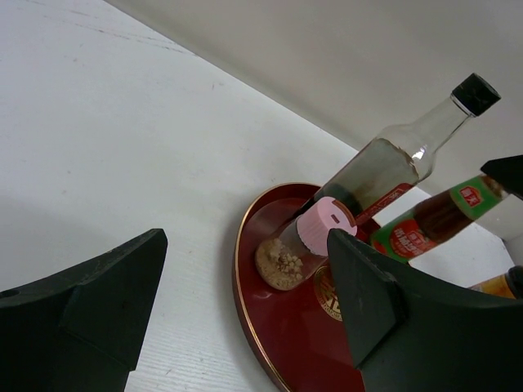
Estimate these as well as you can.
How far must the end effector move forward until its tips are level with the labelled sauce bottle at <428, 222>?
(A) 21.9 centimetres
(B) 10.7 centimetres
(B)
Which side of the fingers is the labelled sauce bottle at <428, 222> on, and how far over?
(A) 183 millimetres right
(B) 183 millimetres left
(A)
